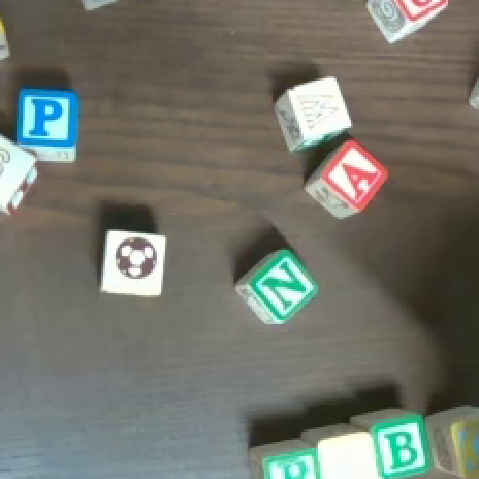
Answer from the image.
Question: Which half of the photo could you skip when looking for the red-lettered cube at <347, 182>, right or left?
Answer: Left

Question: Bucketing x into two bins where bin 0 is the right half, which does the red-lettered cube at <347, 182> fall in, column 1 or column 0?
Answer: Column 0

